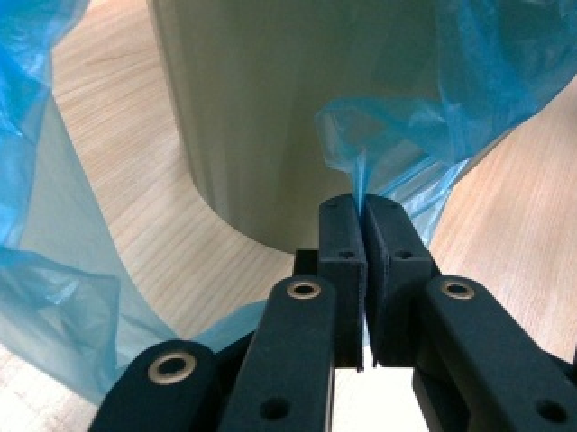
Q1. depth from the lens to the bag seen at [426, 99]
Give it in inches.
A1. 4 in, roughly.

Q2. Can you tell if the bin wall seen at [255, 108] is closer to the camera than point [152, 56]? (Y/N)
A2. Y.

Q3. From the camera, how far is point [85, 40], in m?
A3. Around 0.28 m.

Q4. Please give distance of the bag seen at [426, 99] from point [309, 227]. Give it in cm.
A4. Around 10 cm, point to point.

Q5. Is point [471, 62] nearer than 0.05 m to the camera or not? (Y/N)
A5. N.

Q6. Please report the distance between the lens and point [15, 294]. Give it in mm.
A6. Estimated at 182 mm.

